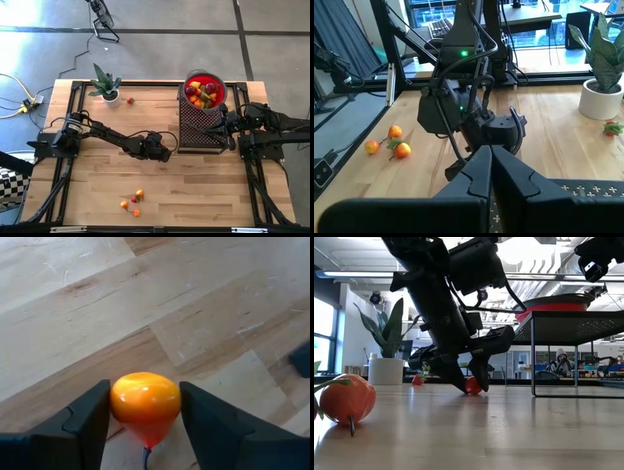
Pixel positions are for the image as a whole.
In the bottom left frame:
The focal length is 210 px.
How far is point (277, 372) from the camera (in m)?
0.125
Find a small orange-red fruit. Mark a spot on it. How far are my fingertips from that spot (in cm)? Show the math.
Where the fingertips would meet: pixel (144, 392), depth ≈ 11.0 cm
Small orange-red fruit: pixel (145, 405), depth ≈ 8.5 cm
Ahead = object depth - fingertip depth = 8.5 - 11.0 = -2.5 cm
Right of the fingertips ≈ -0.2 cm
Down from the fingertips ≈ 0.1 cm
Straight-line distance = √(ahead² + right² + down²) = √((-2.5)² + (-0.2)² + 0.1²) = 2.5 cm
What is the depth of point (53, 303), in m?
0.117
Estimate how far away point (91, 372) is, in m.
0.110
